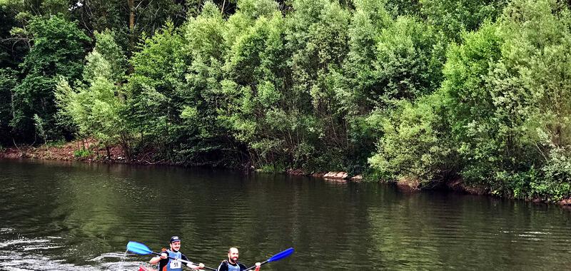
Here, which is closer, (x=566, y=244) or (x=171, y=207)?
(x=566, y=244)

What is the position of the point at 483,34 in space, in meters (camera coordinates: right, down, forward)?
(13.49, -6.88, 39.81)

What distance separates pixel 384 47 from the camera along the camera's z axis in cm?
4553

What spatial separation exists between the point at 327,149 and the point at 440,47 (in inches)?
600

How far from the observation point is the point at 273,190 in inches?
1727

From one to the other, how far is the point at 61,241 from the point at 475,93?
89.2ft

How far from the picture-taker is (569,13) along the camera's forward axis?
37656 mm

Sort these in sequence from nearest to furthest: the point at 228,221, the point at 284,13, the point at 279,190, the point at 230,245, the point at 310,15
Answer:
the point at 230,245 < the point at 228,221 < the point at 279,190 < the point at 310,15 < the point at 284,13

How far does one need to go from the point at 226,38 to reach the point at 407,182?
24.3m

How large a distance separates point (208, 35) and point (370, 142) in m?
22.6

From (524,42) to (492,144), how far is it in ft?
22.2

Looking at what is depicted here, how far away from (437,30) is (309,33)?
11392mm

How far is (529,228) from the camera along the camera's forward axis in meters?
29.0

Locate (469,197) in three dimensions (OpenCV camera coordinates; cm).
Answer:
(1260, 428, 4009)

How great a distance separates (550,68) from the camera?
1412 inches

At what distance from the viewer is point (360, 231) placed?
28.6 meters

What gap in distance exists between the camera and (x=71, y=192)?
1655 inches

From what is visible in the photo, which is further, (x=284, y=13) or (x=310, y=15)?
(x=284, y=13)

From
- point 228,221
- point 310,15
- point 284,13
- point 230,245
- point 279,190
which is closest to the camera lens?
point 230,245

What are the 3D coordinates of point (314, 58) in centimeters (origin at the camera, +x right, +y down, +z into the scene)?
(266, -714, 5391)

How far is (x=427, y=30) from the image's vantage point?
47531mm

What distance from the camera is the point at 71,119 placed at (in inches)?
2955

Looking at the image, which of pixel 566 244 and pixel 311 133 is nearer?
pixel 566 244
